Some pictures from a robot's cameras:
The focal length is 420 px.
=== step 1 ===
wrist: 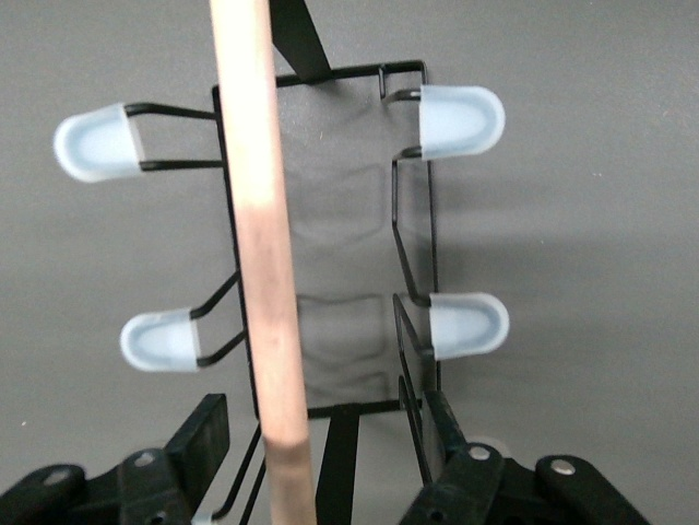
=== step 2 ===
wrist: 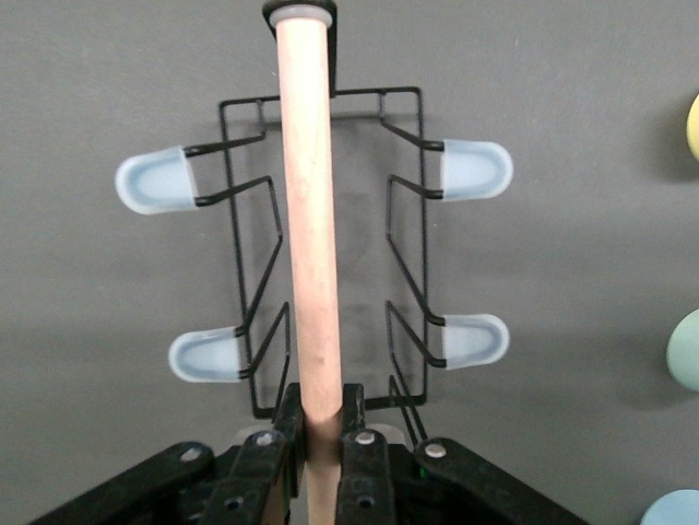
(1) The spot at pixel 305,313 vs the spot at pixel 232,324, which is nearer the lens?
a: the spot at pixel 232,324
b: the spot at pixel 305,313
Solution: b
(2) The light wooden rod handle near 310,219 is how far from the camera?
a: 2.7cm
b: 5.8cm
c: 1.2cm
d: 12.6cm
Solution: d
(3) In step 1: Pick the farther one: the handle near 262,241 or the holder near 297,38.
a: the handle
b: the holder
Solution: b
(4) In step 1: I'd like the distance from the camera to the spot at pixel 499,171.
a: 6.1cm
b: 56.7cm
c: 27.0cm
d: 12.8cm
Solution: c
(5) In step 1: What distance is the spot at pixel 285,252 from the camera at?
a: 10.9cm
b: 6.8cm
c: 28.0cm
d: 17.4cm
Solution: a
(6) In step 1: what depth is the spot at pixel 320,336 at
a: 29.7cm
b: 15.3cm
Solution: a
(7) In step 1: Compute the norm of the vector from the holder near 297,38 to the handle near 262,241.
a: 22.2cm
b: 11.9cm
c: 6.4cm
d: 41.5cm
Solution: b
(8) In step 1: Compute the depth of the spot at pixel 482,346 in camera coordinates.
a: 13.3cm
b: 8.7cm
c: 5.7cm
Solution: a
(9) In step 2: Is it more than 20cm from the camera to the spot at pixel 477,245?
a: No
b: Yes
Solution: b
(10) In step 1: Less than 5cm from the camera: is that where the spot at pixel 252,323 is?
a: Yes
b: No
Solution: b
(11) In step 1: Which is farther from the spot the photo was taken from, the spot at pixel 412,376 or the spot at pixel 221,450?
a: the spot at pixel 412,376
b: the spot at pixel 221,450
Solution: a
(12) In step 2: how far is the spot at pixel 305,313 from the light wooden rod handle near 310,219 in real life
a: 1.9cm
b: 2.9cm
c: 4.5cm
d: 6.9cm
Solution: b
